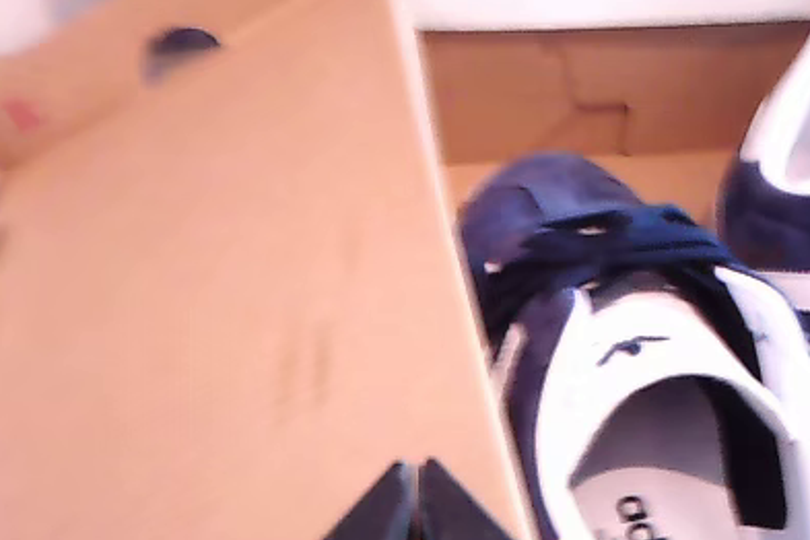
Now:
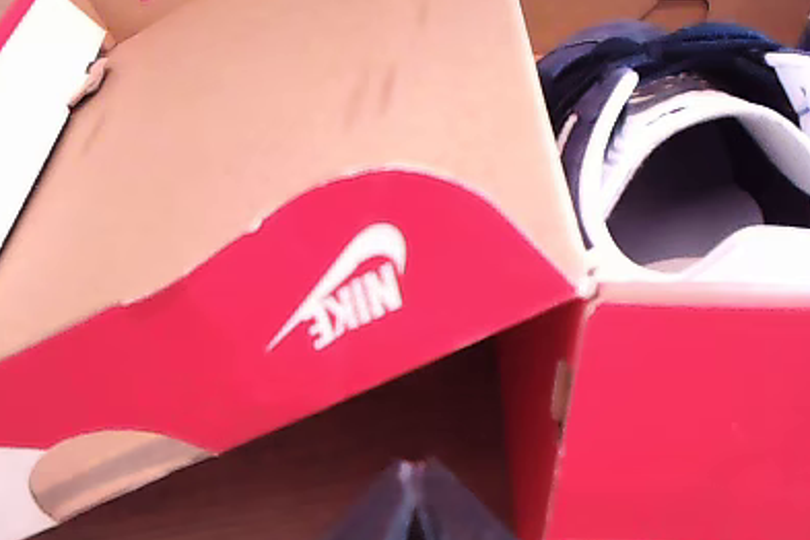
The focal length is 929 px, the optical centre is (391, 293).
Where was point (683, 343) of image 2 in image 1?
out of view
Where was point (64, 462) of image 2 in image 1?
out of view
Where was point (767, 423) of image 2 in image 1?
out of view
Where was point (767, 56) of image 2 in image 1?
[717, 271]
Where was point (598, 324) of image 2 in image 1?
out of view
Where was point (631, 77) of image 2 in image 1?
[579, 307]
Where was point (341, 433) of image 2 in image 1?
out of view
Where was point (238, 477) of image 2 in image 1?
out of view
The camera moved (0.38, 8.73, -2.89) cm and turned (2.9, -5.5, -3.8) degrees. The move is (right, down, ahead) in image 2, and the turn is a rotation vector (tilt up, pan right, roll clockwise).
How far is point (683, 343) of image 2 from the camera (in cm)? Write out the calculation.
Same point in image 1: out of view, so can't triangulate
Estimated depth: about 16.7 cm
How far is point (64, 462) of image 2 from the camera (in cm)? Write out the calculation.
Same point in image 1: out of view, so can't triangulate
Estimated depth: about 18.4 cm
